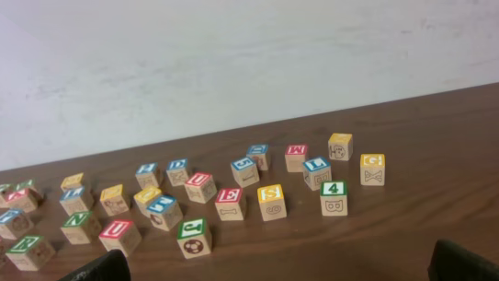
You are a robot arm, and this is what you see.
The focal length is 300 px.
Prompt: Would panning the wrist camera slightly right bring the red-faced cube located at (119,235) nearer the image centre?
Response: no

Prompt: Turned a quarter turn clockwise, would the green-faced cube located at (31,252) sit above the green block located at (193,227) in the picture?
Response: yes

Prompt: If the green-faced cube located at (31,252) had been mistakenly moved to exactly where the green block located at (193,227) is, which way would it need to go back in the image, left or right?
Response: left

